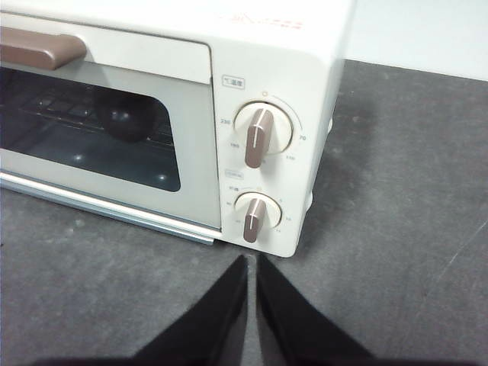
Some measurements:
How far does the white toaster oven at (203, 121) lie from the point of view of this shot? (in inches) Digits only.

8.6

